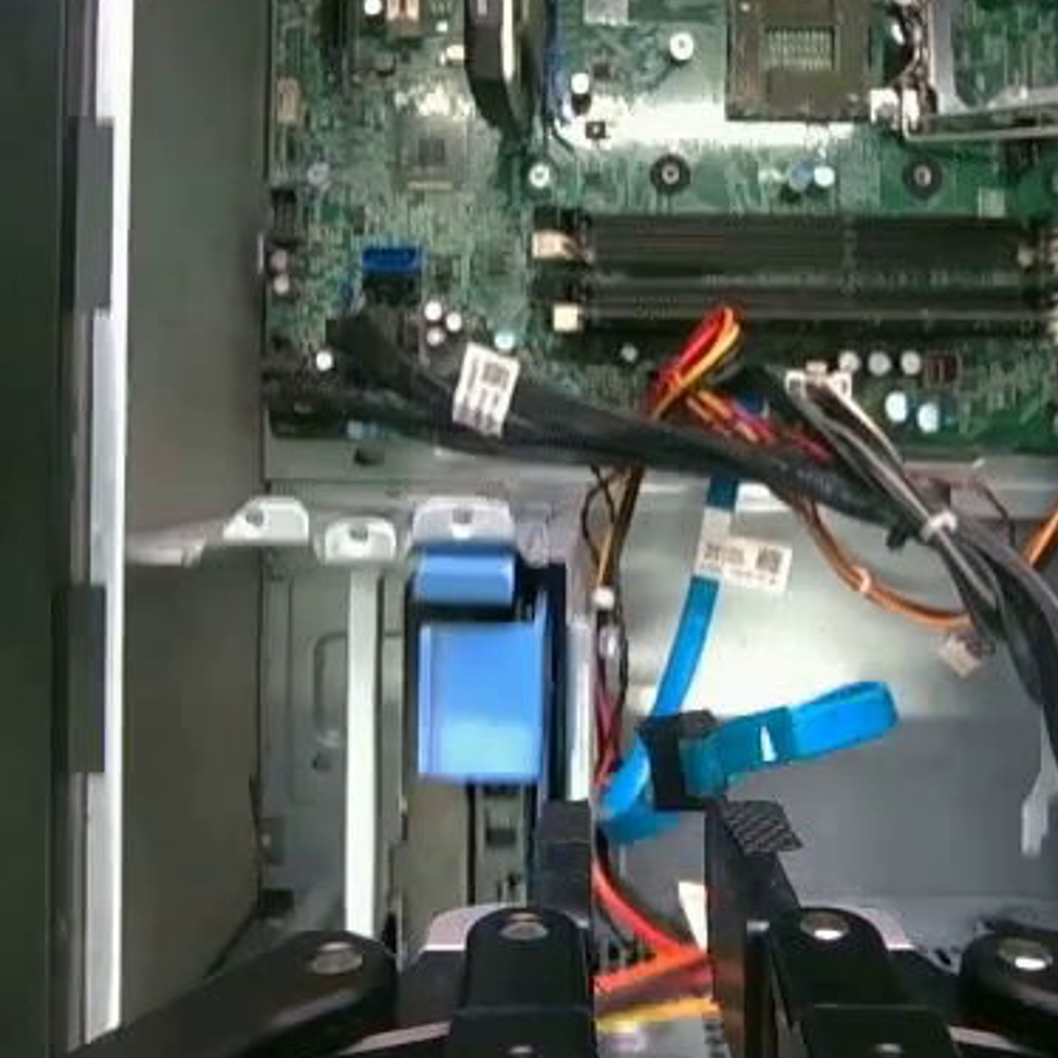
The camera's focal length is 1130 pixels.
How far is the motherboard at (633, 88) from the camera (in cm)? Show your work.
Actual size: about 22.2 cm
Edge pixels: (271, 85), (1032, 93)
Apparent size = sqrt((1032 - 271)^2 + (93 - 85)^2) = 761 px
Depth = focal length * actual size / apparent size = 1130 * 22.2 / 761 = 33.0 cm
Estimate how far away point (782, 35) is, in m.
0.336
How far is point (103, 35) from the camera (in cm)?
18.6
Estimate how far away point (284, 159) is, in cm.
33.7
